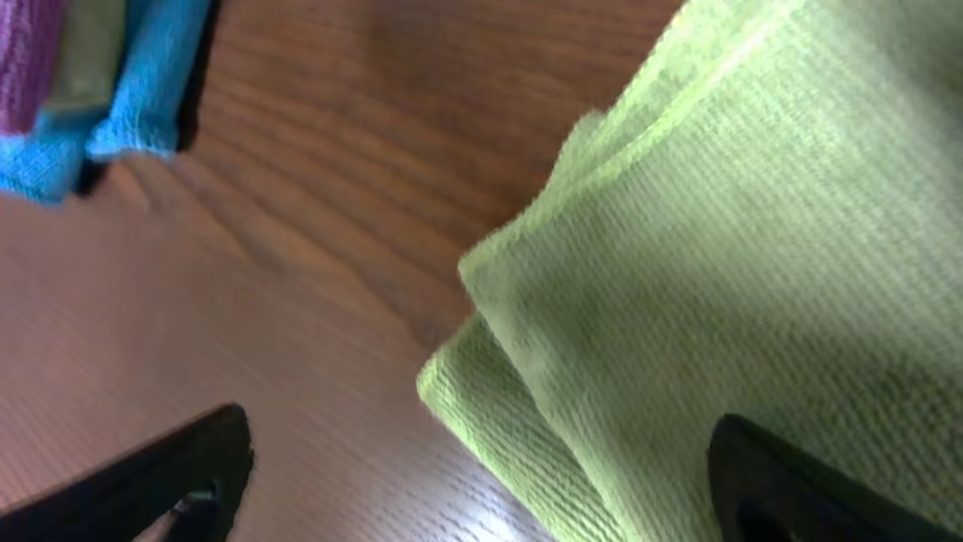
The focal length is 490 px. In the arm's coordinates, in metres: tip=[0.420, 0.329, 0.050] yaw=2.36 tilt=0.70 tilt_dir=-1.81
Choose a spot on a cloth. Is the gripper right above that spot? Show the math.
Cloth: at (27, 73)
Spot straight below the gripper: (525, 426)
Offset right in the image: about -0.187 m
Offset up in the image: about 0.122 m
Image right, in the arm's axes = (cos(yaw), sin(yaw)) = (cos(2.36), sin(2.36)) = (-0.710, 0.704)
Image up, in the arm's axes = (-sin(yaw), cos(yaw)) = (-0.704, -0.710)
Move = offset right * image right + offset up * image up = -0.187 * (-0.710, 0.704) + 0.122 * (-0.704, -0.710) = (0.047, -0.218) m
New position = tip + move = (0.420, 0.329) + (0.047, -0.218) = (0.467, 0.111) m
Distance to move = sqrt(0.047^2 + (-0.218)^2) = 0.223 m
Lined up (within 0.02 m)? 0.223 >= 0.02, so no
